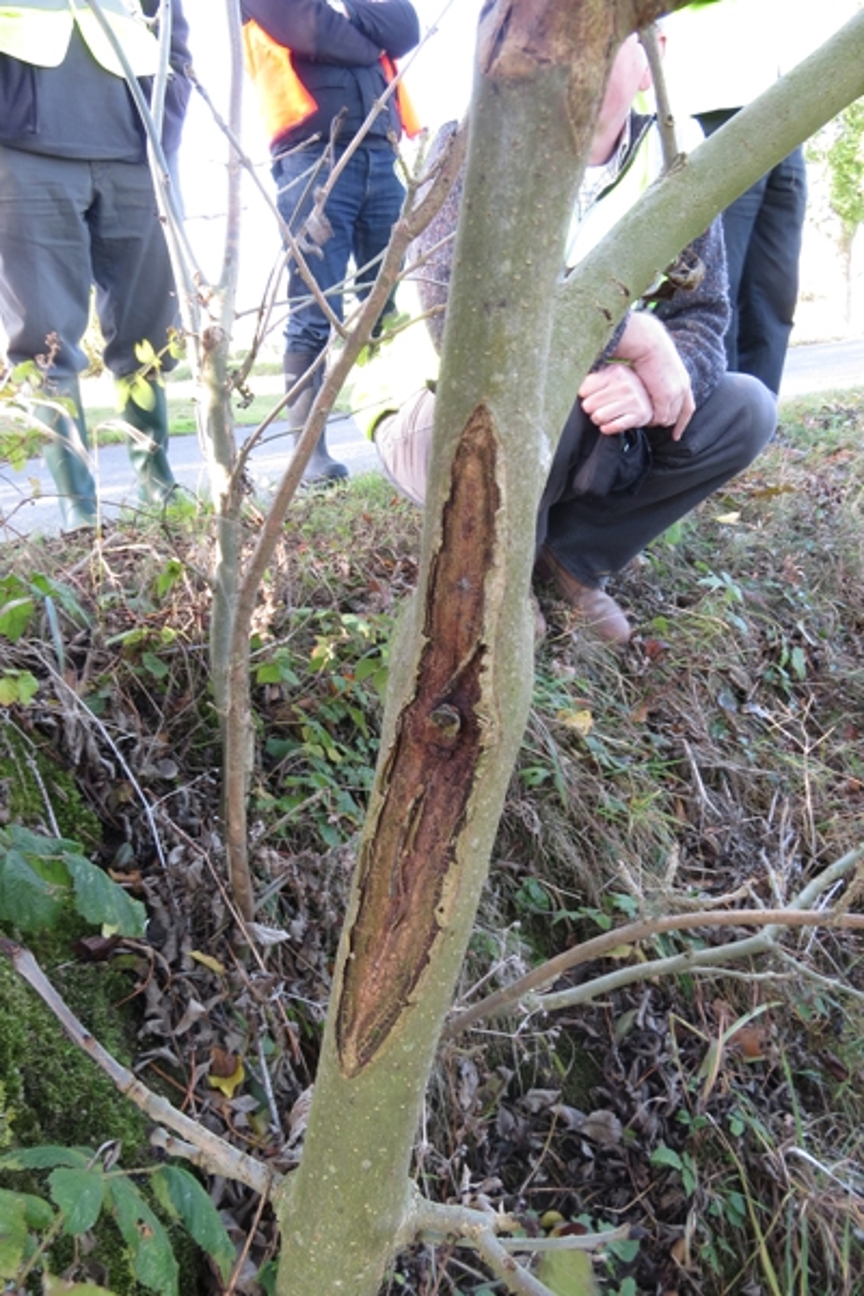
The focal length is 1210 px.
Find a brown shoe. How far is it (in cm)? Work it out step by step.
Pixel: (586, 601)
Opposite edges: (538, 558), (629, 640)
Size in the image = √((629 − 538)² + (640 − 558)²) = 122 px
Real size ≈ 22.0 cm
Distance = focal length × real size ÷ size in the image = 1210 × 22.0 ÷ 122 = 218.2 cm
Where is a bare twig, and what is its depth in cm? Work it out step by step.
Pixel: (277, 528)
Opposite edges: (245, 916), (459, 132)
Size in the image = √((459 − 245)² + (916 − 132)²) = 813 px
Real size ≈ 84.6 cm
Distance = focal length × real size ÷ size in the image = 1210 × 84.6 ÷ 813 = 125.9 cm
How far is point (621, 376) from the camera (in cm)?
189.1
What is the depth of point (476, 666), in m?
1.001
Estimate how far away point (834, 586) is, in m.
2.630
